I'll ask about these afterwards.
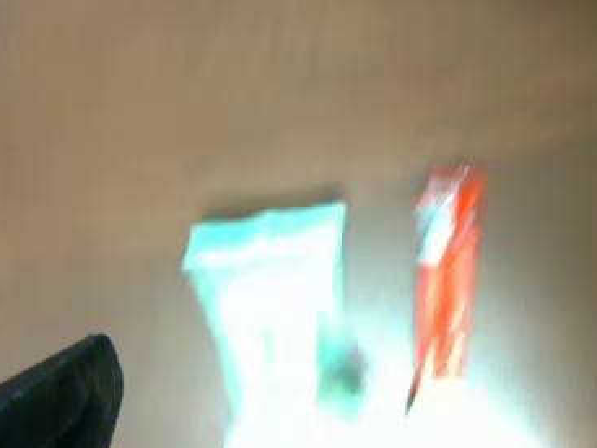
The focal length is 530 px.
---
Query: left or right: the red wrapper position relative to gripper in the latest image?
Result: right
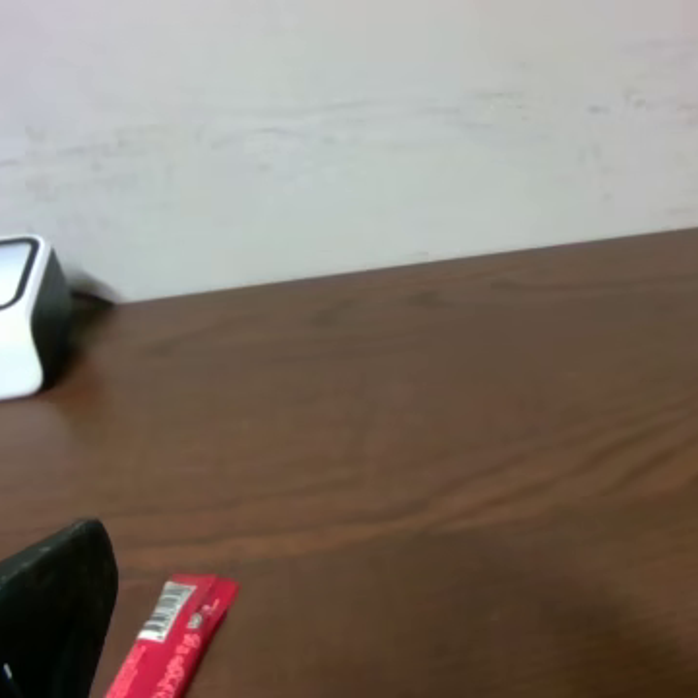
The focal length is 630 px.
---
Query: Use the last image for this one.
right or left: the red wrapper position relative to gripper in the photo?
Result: left
